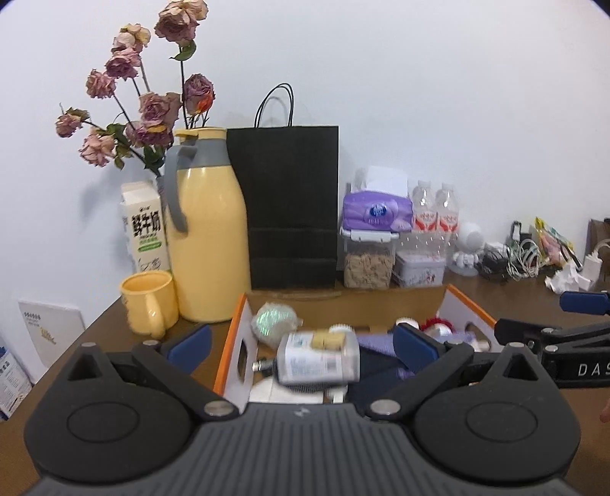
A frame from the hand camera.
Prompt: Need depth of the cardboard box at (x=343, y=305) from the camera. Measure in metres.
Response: 0.413

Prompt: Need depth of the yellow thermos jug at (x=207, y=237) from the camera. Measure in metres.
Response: 0.409

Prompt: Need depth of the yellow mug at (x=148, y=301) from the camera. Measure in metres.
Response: 0.366

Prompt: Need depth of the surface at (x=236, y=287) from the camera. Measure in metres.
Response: 0.459

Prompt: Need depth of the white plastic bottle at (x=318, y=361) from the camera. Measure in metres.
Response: 0.260

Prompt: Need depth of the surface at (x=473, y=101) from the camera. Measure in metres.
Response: 0.573

